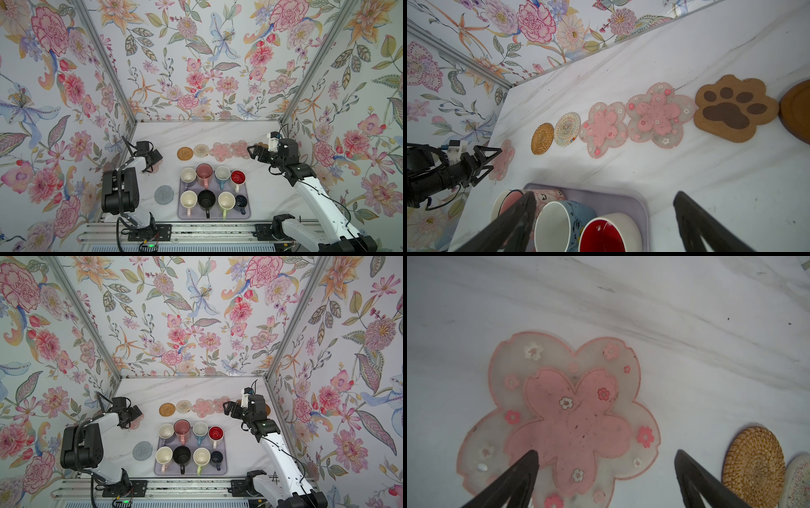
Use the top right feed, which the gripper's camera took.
Would the hand remain short of the brown paw near (x=734, y=106) following a 10 centimetres forward move along its axis?
yes
Where does the brown paw near (x=734, y=106) sit laterally compared with the fingertips? A rough figure will do. Don't use digits.
right: twenty-four centimetres
